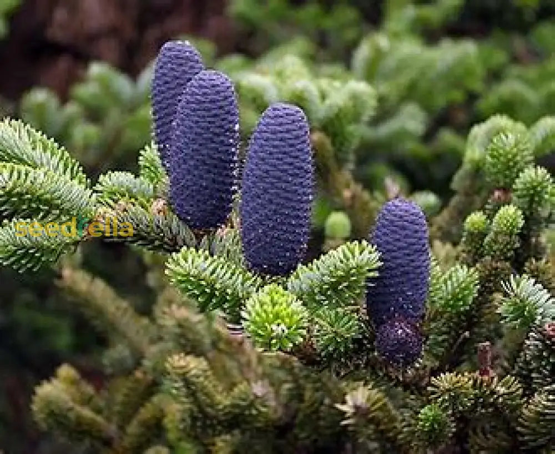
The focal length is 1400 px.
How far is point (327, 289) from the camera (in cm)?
61.3
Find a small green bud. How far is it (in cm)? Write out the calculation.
Location: (275, 318)
Edge pixels: (251, 296), (299, 343)
Apparent span = √((299 − 251)² + (343 − 296)²) = 67 px
Physical span ≈ 2.8 cm
Depth = focal length × physical span ÷ apparent span = 1400 × 2.8 ÷ 67 = 58.5 cm
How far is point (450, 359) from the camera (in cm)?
70.3
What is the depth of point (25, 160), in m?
0.625
